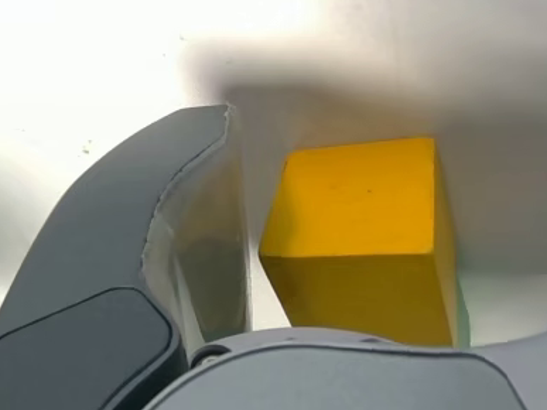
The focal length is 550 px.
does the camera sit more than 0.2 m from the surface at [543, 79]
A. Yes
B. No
B
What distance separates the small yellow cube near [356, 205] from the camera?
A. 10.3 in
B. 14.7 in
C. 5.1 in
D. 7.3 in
C
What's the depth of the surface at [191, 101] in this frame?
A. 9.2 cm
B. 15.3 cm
B
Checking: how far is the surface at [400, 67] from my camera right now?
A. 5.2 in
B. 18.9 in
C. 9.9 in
A
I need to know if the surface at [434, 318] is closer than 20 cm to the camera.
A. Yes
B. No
A
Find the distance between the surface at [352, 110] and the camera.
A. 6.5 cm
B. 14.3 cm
B
